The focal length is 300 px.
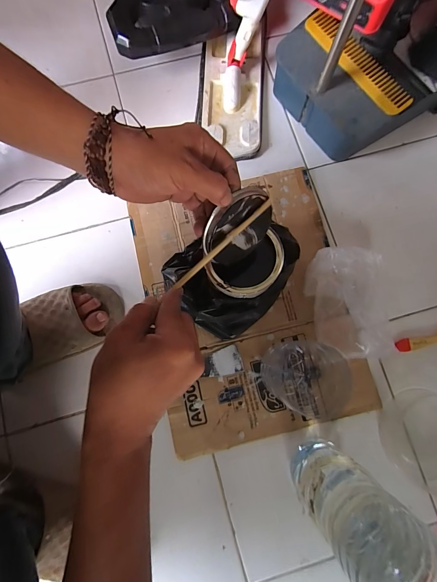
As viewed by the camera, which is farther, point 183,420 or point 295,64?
point 295,64

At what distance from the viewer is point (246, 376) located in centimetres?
46.6

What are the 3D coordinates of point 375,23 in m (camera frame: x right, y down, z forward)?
(0.238, -0.406, 0.449)

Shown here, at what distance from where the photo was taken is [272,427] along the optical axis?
455 millimetres

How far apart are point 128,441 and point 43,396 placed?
355mm

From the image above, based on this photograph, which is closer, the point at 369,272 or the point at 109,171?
the point at 109,171

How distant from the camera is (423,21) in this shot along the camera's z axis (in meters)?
0.618

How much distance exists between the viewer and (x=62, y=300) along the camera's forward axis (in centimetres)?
45.5

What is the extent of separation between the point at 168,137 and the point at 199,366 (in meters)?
0.179

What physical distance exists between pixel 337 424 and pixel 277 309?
199 mm

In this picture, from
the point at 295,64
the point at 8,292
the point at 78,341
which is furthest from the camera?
the point at 295,64

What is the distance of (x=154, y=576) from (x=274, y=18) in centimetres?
103.6

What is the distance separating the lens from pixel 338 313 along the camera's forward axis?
1.576 feet

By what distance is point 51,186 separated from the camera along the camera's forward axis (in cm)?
53.5

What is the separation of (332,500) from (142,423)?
25.7 centimetres

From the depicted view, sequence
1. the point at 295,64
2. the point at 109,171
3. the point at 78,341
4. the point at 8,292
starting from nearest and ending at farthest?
the point at 109,171, the point at 8,292, the point at 78,341, the point at 295,64

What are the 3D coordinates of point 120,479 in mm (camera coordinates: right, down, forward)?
(-61, 117, 183)

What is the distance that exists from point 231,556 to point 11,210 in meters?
0.663

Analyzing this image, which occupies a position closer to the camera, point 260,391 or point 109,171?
point 109,171

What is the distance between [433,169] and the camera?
558mm

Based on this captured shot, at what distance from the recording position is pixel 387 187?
55.3 centimetres

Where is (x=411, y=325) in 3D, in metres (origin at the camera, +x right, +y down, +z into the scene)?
(0.324, 0.058, 0.498)

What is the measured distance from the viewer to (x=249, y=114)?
1.828 ft
